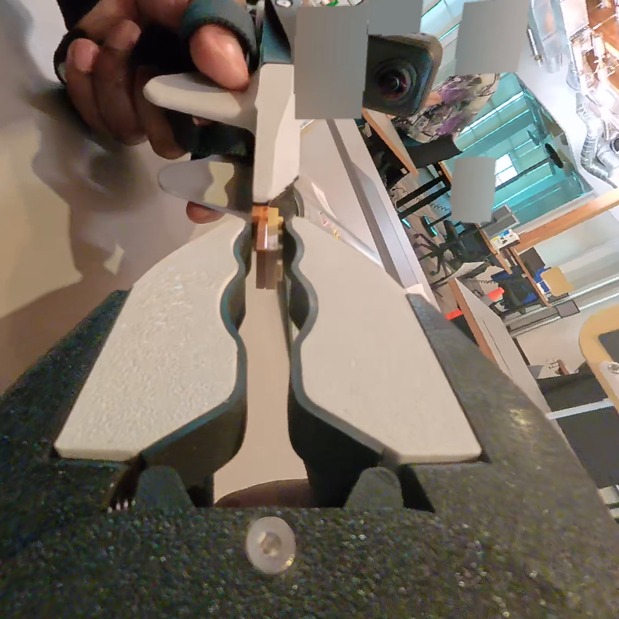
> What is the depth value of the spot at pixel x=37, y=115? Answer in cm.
~18.6 cm
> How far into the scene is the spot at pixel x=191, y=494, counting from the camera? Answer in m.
~0.174 m
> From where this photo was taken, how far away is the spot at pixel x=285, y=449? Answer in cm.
~24.0 cm
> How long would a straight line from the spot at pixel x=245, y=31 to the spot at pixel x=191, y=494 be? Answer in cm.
~18.1 cm
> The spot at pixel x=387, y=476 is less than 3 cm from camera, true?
no
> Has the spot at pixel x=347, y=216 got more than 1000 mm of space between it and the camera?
no
